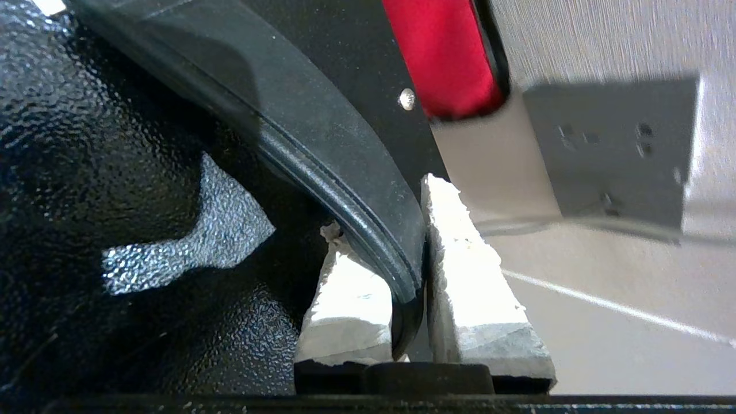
Does the surface at (631, 350) fall at a range of less than 20 cm from the camera? -> no
For this image, is the surface at (705, 356) less than 90 cm away from the camera? -> yes
How far into the scene is the surface at (713, 366), counting from the camera? A rough figure will do. Tell me briefly. -> The camera is 42 cm from the surface at (713, 366).
Can you estimate how far the surface at (495, 168) is from the surface at (604, 39)? A rough figure will do. Tell me briefly. -> About 15 cm.
The surface at (604, 39): less than 26 cm from camera? -> yes
At what distance from the camera does the surface at (495, 168) appear? A rough figure will do. Tell me briefly. -> I'd say 33 cm.
